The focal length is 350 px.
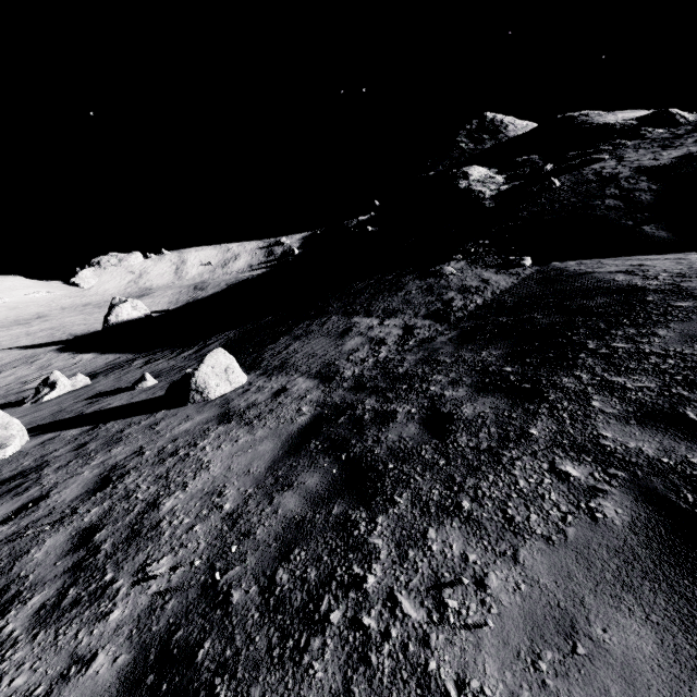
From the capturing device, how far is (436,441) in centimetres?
367

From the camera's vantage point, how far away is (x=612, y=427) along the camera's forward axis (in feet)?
9.95

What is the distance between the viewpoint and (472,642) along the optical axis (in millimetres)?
1816

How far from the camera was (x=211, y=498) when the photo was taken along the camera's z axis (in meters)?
4.02

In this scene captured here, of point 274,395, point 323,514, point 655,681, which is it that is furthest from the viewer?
point 274,395

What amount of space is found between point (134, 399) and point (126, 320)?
28844mm

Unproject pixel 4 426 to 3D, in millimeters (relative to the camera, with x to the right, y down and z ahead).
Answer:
(-8165, 1850, 8281)

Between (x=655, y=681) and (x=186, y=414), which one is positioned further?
(x=186, y=414)

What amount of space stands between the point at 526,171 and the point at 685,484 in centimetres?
2887

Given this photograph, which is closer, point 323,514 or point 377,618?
point 377,618

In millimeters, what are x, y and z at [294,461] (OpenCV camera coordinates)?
(-670, 1401, 4332)

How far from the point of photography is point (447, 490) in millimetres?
2895

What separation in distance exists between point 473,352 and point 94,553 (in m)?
5.81

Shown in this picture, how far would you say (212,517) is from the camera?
12.0ft

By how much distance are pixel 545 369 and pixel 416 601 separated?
3399 mm

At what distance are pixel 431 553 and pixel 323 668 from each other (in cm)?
91

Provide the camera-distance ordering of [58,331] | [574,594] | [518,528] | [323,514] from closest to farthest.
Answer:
[574,594] → [518,528] → [323,514] → [58,331]

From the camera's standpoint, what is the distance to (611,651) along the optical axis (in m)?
1.63

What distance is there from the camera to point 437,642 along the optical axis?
1.86 metres

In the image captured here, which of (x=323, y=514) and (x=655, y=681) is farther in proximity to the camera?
(x=323, y=514)

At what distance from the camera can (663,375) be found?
3.52m

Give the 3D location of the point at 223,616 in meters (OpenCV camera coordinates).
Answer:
(-0.87, 1.87, 2.43)

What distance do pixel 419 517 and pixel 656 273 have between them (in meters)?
7.83
